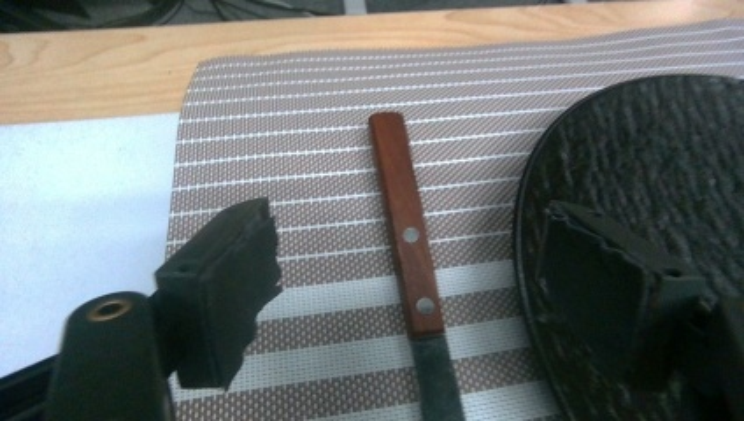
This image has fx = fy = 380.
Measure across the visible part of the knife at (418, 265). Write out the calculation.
True span ~ 1.4 cm
Edges: (397, 270), (433, 263)
Apparent span = sqrt((433 - 397)**2 + (270 - 263)**2) = 37 px
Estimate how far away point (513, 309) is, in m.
0.145
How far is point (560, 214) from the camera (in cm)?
8.6
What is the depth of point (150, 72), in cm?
22.6
